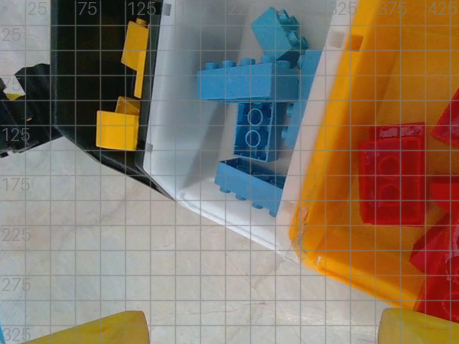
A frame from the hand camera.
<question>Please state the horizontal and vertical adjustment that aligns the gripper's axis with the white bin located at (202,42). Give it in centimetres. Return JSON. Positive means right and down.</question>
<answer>{"right_cm": -3.9, "down_cm": -7.2}</answer>
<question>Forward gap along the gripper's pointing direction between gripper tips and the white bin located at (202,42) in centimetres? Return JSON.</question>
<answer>{"estimate_cm": 18.0}</answer>
